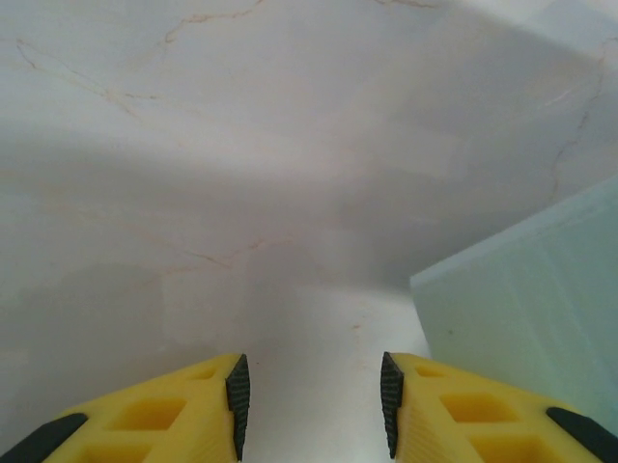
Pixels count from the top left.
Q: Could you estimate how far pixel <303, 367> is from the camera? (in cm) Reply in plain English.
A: In camera coordinates, pixel <303, 367> has a depth of 11.1 cm.
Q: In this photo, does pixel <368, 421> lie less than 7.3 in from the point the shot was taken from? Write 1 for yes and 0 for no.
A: 1
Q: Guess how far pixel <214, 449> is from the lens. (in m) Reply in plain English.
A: Along the camera's viewing axis, pixel <214, 449> is 0.067 m out.
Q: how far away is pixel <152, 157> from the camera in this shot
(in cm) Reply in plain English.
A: Pixel <152, 157> has a depth from the camera of 10.2 cm.
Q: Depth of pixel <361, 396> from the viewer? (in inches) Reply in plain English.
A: The z-distance from the camera to pixel <361, 396> is 4.7 in.
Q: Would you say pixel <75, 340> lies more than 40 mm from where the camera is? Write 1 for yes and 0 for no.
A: 1
